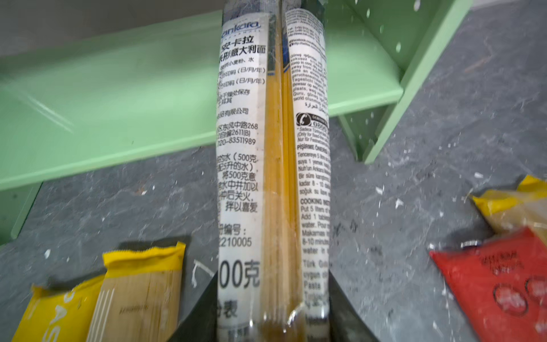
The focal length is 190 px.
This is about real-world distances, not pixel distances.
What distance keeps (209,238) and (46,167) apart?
0.157 m

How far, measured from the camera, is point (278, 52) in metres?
0.098

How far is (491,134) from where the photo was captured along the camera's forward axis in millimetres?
270

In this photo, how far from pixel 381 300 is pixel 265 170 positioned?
203 mm

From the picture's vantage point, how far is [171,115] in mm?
167

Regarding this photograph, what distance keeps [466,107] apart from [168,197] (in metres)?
0.465

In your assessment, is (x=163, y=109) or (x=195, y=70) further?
(x=195, y=70)

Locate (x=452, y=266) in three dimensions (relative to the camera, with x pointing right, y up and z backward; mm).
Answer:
(174, -94, -185)

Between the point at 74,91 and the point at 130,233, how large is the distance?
166 mm

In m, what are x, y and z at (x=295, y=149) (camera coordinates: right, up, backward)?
(0.010, 0.006, -0.083)

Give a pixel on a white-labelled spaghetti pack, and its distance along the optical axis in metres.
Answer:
(266, 148), 0.082 metres

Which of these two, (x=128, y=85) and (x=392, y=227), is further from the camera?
(x=392, y=227)

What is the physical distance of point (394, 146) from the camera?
27.5 centimetres

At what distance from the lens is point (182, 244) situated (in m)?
0.231

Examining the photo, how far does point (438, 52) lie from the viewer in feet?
0.436

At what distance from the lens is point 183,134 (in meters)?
0.156

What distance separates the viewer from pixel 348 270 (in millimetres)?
207

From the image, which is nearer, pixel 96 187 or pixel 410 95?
pixel 410 95
